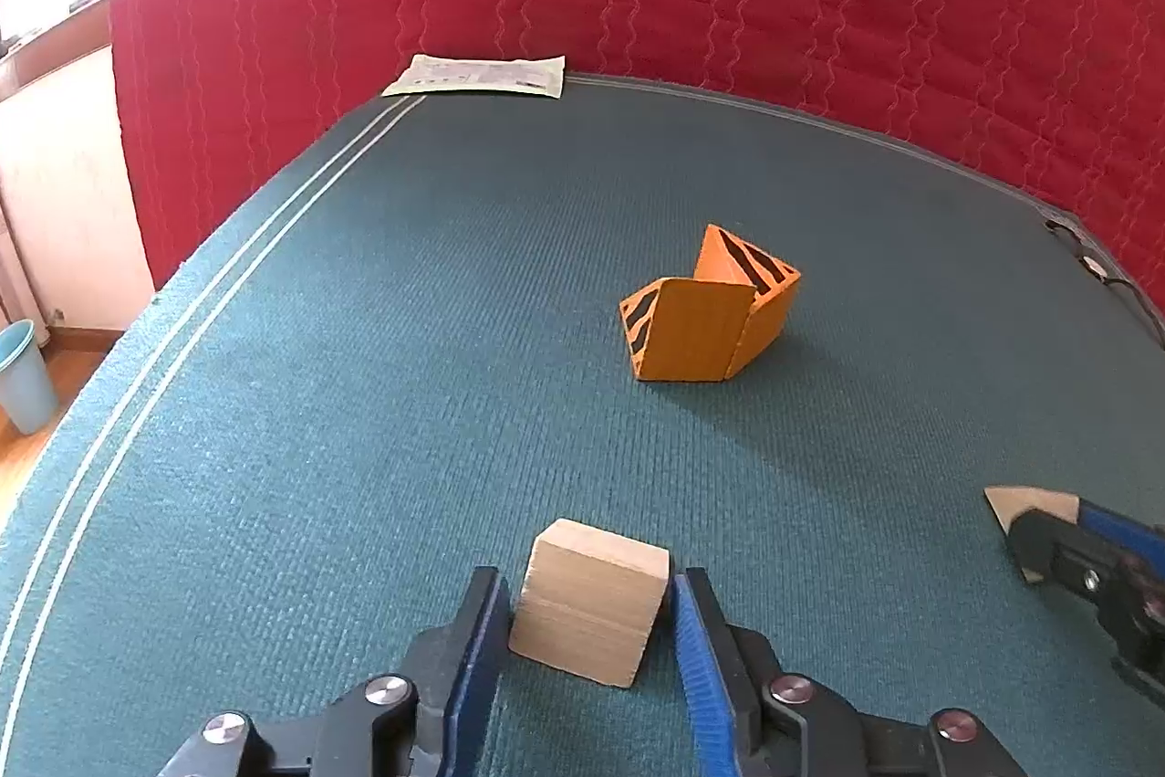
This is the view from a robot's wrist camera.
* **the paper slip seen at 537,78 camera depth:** 40.2 cm
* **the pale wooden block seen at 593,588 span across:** 2.9 cm
